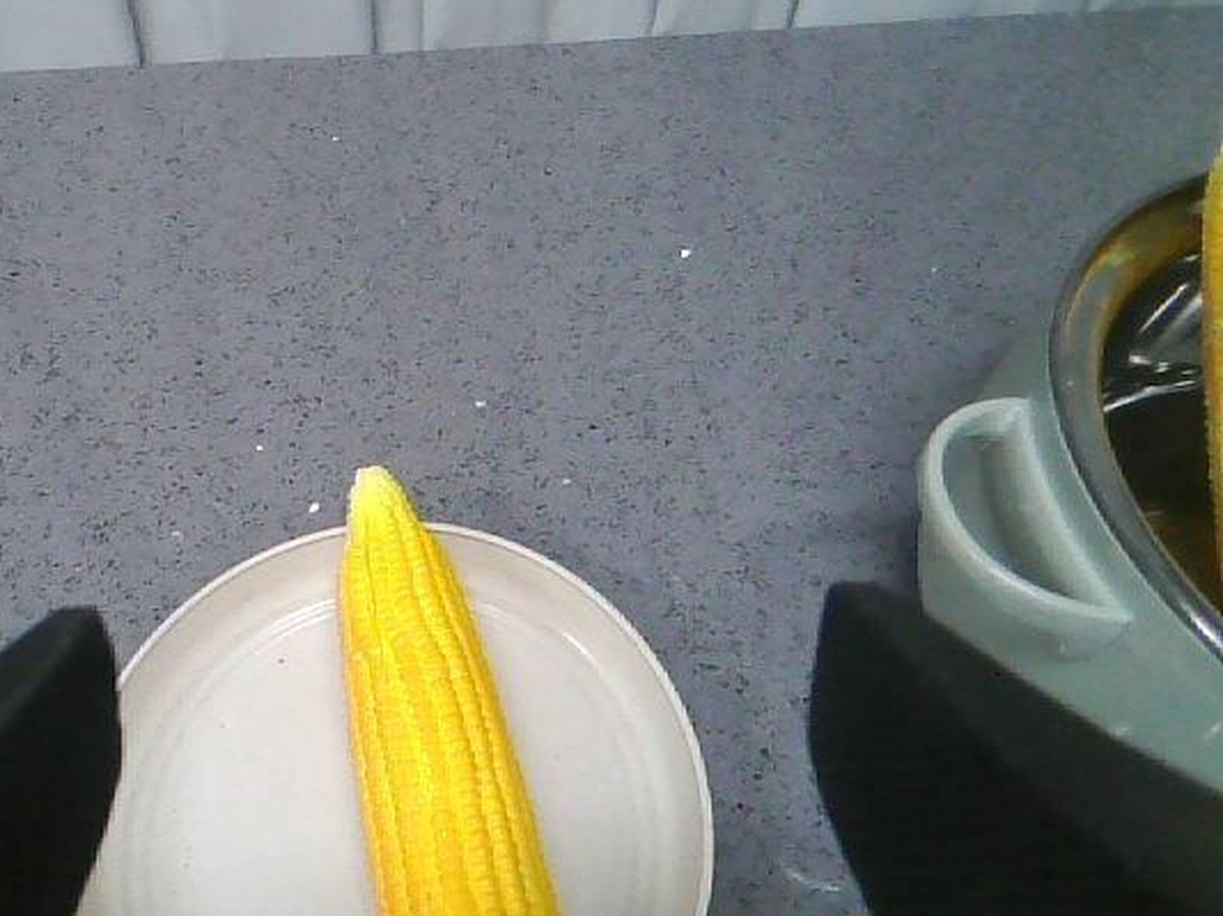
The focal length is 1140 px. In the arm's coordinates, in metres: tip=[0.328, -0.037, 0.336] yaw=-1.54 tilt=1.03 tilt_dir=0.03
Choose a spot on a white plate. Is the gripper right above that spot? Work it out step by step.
White plate: pixel (230, 880)
Where the gripper would land: below the picture
Error right in the picture ≈ -0.066 m
Error up in the picture ≈ 0.042 m
Picture right, in the arm's axes = (cos(yaw), sin(yaw)) = (cos(-1.54), sin(-1.54)) = (0.031, -1.000)
Picture up, in the arm's axes = (-sin(yaw), cos(yaw)) = (1.000, 0.031)
Move = error right × picture right + error up × picture up = -0.066 × (0.031, -1.000) + 0.042 × (1.000, 0.031) = (0.040, 0.067) m
Goal = tip + move = (0.328, -0.037) + (0.040, 0.067) = (0.368, 0.030) m
Distance to move = √(0.040² + 0.067²) = 0.078 m
Lined up (within 0.02 m)? 0.078 ≥ 0.02, so no
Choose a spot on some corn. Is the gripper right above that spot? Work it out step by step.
Corn: pixel (466, 891)
Where the gripper would land: below the picture
Error right in the picture ≈ 0.005 m
Error up in the picture ≈ 0.029 m
Picture right, in the arm's axes = (cos(yaw), sin(yaw)) = (cos(-1.54), sin(-1.54)) = (0.031, -1.000)
Picture up, in the arm's axes = (-sin(yaw), cos(yaw)) = (1.000, 0.031)
Move = error right × picture right + error up × picture up = 0.005 × (0.031, -1.000) + 0.029 × (1.000, 0.031) = (0.029, -0.004) m
Goal = tip + move = (0.328, -0.037) + (0.029, -0.004) = (0.357, -0.041) m
Distance to move = √(0.029² + (-0.004)²) = 0.029 m
Lined up (within 0.02 m)? 0.029 ≥ 0.02, so no
